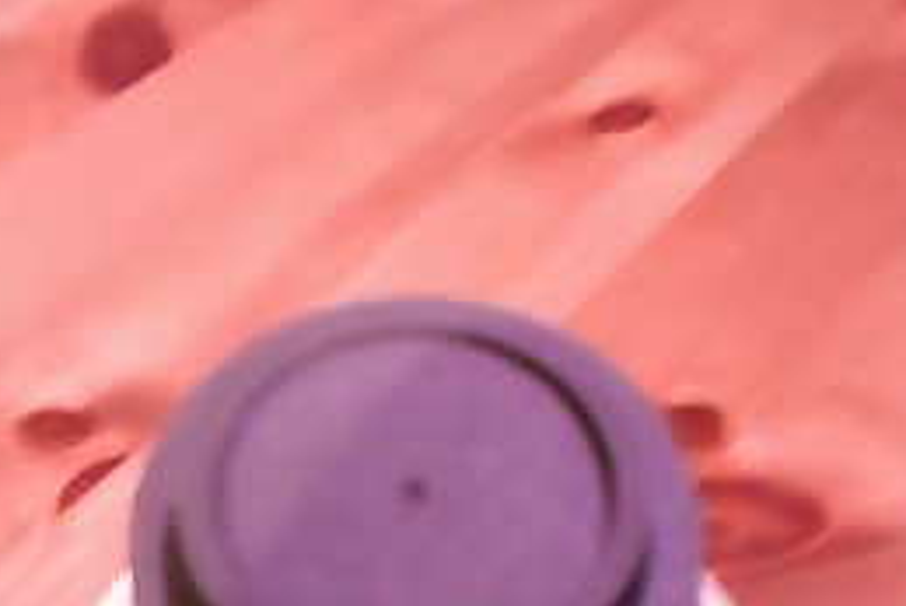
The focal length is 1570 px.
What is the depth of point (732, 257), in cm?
35.9
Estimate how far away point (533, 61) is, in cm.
42.1
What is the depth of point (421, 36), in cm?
43.2
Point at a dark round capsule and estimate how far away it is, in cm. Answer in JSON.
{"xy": [407, 548], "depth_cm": 9.3}
